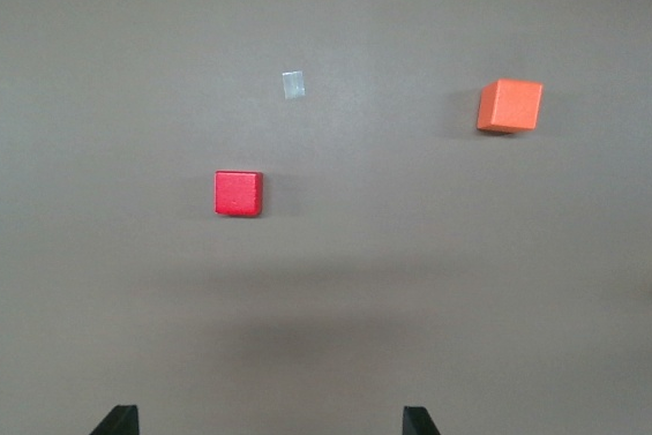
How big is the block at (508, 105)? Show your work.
Physical size ~ 6.2 cm
Edges: (480, 101), (538, 110)
Size in the image = sqrt((538 - 480)**2 + (110 - 101)**2) = 59 px
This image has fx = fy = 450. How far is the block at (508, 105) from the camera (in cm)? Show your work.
Depth = focal length * physical size / size in the image = 450 * 6.2 / 59 = 47.3 cm
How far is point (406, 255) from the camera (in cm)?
56.4
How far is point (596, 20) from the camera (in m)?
0.509
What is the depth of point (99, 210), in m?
0.562
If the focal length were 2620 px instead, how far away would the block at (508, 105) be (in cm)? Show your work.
Depth = focal length * physical size / size in the image = 2620 * 6.2 / 59 = 275.3 cm
